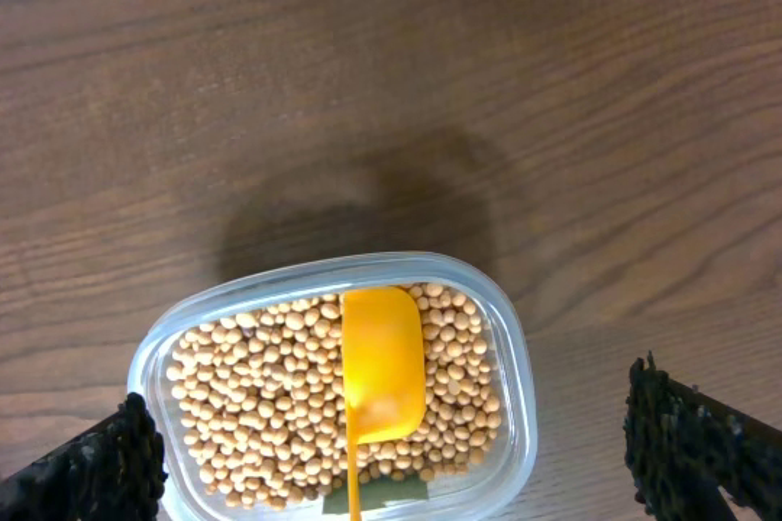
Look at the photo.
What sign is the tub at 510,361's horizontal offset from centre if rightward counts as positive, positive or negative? Positive
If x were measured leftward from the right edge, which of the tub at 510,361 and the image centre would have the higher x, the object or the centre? The centre
